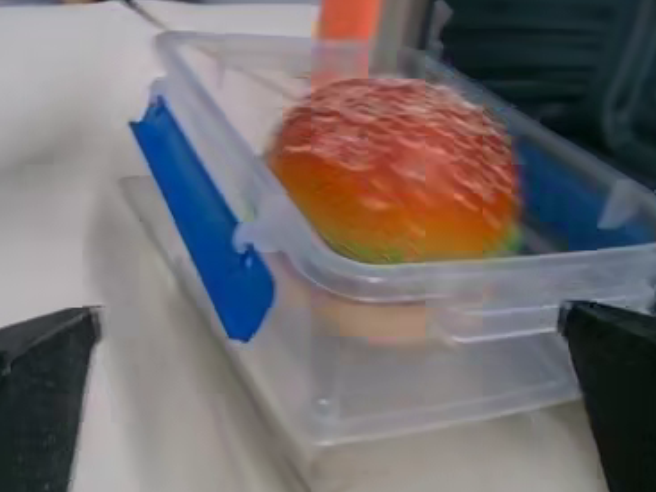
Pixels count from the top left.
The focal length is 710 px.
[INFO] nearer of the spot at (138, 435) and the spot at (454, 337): The spot at (454, 337).
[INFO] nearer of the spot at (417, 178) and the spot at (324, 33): The spot at (417, 178).
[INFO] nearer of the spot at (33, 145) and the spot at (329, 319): The spot at (329, 319).
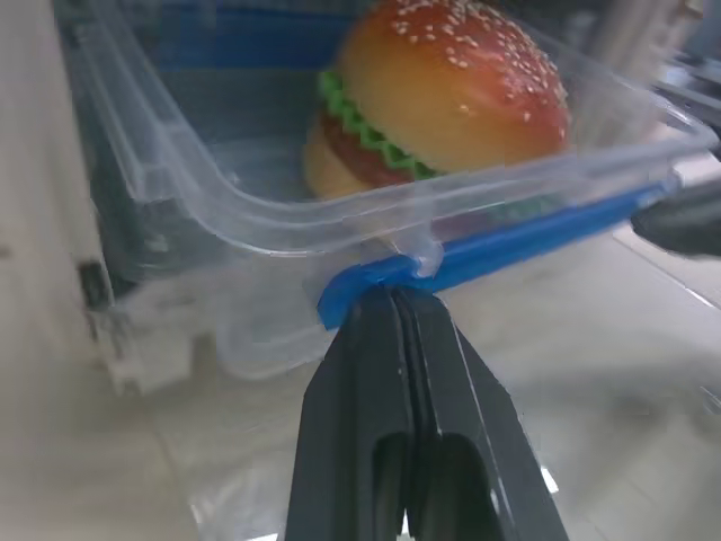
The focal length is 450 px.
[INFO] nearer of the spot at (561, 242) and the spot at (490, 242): The spot at (490, 242).
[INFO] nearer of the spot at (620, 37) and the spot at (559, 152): The spot at (559, 152).
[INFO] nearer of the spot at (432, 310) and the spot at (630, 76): The spot at (432, 310).
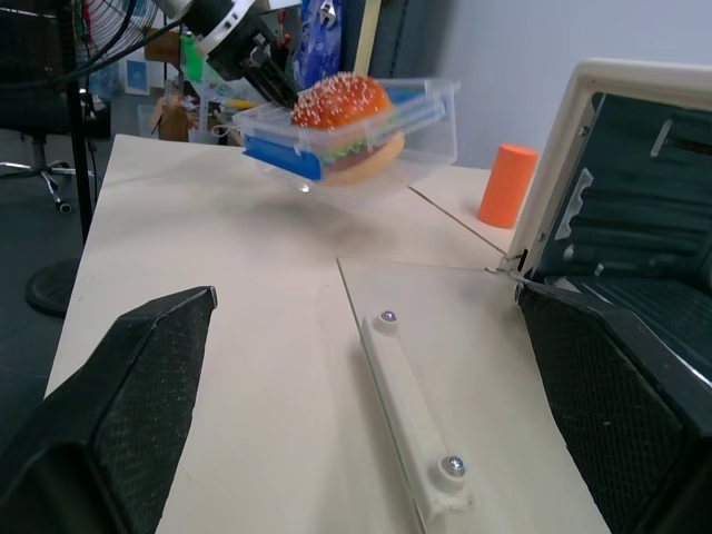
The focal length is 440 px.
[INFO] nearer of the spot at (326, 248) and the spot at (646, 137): The spot at (646, 137).
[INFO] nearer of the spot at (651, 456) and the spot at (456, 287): The spot at (651, 456).
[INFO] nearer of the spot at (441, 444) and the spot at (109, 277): The spot at (441, 444).
